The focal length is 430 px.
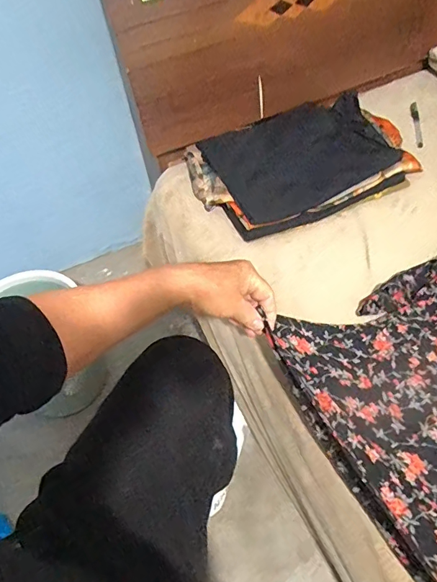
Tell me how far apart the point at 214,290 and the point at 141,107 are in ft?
1.604

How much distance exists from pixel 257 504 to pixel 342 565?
0.269 metres

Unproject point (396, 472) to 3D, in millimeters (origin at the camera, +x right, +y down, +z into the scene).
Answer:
(194, 198, 473)

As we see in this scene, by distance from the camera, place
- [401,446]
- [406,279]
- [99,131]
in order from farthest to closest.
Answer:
1. [99,131]
2. [406,279]
3. [401,446]

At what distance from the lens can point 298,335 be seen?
1.854 ft

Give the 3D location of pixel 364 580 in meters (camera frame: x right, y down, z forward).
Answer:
(0.179, 0.357, 0.535)

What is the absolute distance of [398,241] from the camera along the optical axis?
2.365ft

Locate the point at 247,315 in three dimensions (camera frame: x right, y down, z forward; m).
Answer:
(0.036, 0.030, 0.525)

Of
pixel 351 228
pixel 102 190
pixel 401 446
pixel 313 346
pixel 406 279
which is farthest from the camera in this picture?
pixel 102 190

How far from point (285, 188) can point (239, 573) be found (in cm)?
69.9

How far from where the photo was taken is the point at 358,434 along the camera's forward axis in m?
0.489

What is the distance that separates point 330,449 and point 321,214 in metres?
0.401

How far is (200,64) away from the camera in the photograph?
2.571 feet

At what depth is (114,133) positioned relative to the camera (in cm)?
106.4

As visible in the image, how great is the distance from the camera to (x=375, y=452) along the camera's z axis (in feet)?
1.572

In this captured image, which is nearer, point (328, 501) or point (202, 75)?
point (328, 501)

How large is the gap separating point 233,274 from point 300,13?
61.1cm

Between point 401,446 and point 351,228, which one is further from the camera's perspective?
point 351,228

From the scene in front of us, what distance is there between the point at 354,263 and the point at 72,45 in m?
0.670

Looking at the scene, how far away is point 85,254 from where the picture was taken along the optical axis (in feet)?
4.166

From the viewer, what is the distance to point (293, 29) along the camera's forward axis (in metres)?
0.839

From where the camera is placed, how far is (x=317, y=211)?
746 mm

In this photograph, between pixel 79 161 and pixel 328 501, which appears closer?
pixel 328 501
